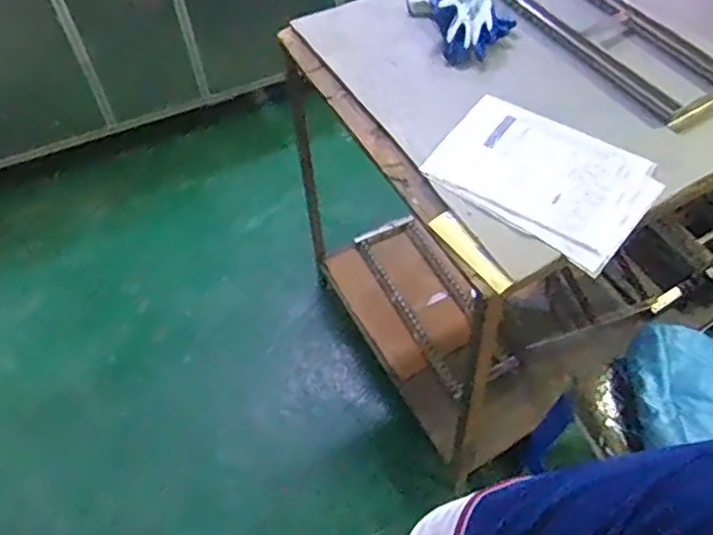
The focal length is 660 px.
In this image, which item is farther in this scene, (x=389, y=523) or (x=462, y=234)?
(x=389, y=523)

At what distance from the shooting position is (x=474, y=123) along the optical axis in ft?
3.486

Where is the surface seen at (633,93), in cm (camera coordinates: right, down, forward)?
(46.7, -29.4, 107.2)

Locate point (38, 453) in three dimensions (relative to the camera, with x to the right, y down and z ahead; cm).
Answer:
(-72.8, 42.7, 160.3)

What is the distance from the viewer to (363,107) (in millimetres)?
1123

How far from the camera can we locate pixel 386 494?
154.9 centimetres

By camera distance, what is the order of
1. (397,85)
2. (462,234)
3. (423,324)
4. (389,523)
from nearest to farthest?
(462,234), (397,85), (389,523), (423,324)

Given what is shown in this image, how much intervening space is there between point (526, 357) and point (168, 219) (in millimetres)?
1061

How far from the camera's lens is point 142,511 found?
1560 millimetres

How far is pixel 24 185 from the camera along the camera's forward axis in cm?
199.2

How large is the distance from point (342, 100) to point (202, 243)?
2.882 feet

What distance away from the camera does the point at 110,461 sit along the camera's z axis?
1589 mm

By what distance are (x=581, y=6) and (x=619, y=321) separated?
2.398ft

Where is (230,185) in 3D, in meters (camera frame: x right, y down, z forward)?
(-0.363, -0.241, 1.962)

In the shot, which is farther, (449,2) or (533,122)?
(449,2)

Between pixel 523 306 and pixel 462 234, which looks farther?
pixel 523 306

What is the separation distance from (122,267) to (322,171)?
2.065ft

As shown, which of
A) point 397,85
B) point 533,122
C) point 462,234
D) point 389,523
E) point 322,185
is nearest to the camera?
point 462,234

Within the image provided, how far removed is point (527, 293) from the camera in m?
1.624

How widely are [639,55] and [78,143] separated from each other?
164.0cm

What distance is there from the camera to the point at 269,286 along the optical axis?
1.837 metres

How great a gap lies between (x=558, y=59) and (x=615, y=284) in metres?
0.732

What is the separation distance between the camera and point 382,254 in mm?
1774
